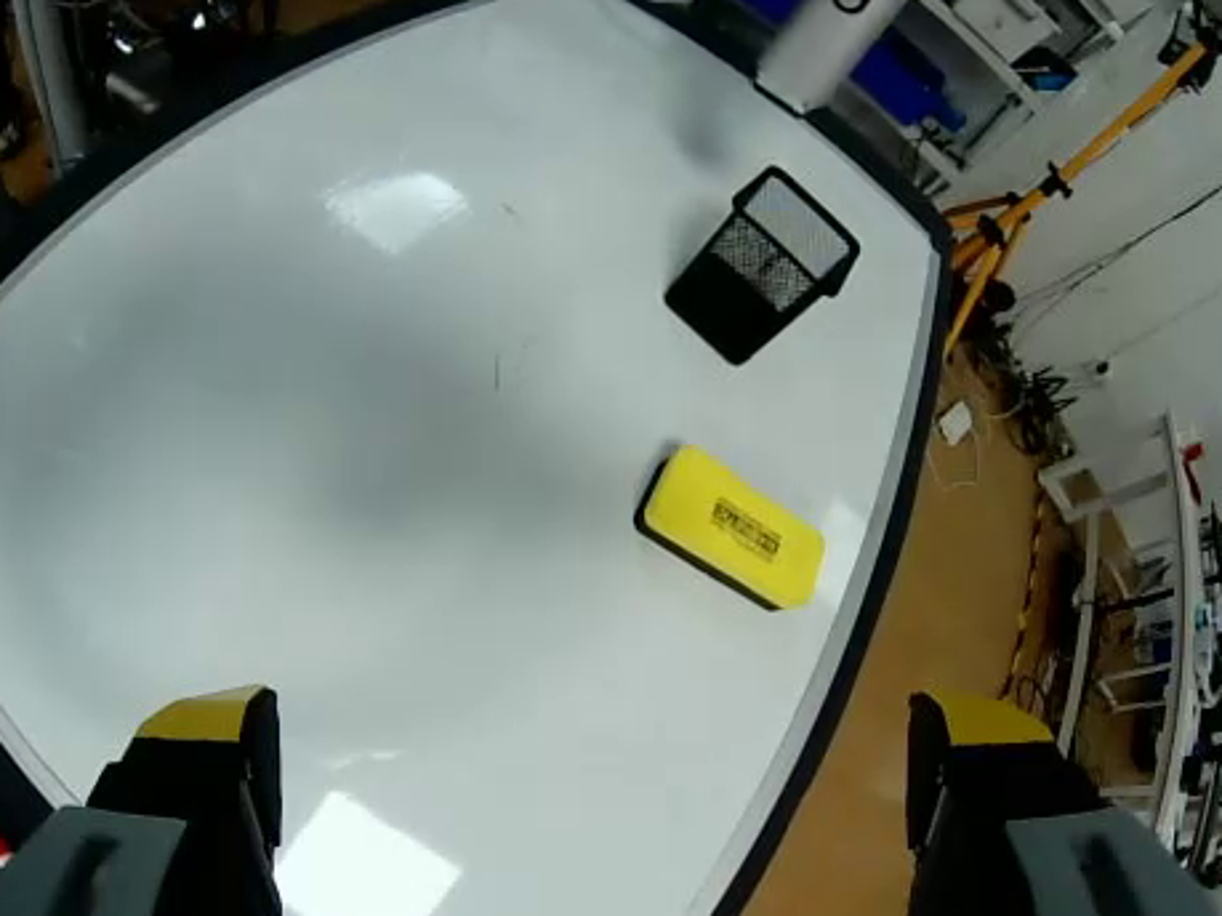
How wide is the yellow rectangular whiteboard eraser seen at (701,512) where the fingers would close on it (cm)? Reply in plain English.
A grasp on the yellow rectangular whiteboard eraser seen at (701,512) requires a jaw opening of about 5.4 centimetres.
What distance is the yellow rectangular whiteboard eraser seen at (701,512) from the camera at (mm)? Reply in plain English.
The depth of the yellow rectangular whiteboard eraser seen at (701,512) is 290 millimetres.
